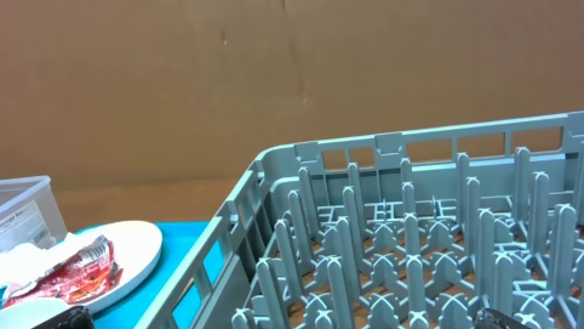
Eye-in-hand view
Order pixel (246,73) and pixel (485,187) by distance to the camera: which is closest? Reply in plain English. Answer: Going with pixel (485,187).
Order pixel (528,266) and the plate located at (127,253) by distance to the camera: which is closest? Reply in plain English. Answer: Going with pixel (528,266).
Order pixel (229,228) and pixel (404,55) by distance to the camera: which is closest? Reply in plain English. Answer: Going with pixel (229,228).
